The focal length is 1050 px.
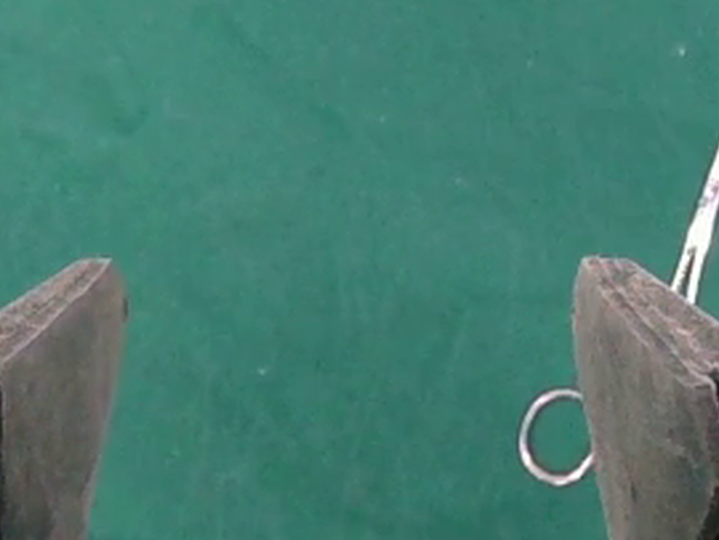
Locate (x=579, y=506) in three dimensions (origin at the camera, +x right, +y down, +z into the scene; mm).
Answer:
(66, 70, 319)

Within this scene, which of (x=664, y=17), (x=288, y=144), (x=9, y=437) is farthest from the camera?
(x=288, y=144)

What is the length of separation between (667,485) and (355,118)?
245mm

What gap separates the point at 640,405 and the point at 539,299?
0.690 ft

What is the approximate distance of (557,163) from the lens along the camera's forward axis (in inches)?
12.73

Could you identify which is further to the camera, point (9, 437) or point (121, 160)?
point (121, 160)

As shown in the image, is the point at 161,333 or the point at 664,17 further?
the point at 161,333

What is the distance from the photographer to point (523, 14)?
32.7 centimetres

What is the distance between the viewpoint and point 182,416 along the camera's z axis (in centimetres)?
34.8

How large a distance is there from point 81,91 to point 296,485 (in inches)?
5.95

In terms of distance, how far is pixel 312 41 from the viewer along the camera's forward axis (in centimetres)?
34.2

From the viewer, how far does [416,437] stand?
0.331 m

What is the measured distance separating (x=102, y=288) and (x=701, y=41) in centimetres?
23.5

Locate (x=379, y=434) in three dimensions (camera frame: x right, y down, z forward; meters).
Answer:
(0.006, 0.050, 0.333)

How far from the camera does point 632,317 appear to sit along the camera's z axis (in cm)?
11.7

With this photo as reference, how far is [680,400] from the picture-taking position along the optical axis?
99mm

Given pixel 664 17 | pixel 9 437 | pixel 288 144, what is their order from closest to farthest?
pixel 9 437 < pixel 664 17 < pixel 288 144

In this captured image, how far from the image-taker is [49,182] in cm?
36.1

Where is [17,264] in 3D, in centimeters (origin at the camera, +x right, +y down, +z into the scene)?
(-11.7, -0.2, 36.3)

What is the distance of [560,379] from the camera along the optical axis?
0.322 meters

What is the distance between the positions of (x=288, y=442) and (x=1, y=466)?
0.238 m

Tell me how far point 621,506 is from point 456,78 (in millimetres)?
223

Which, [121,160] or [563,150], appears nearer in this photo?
[563,150]
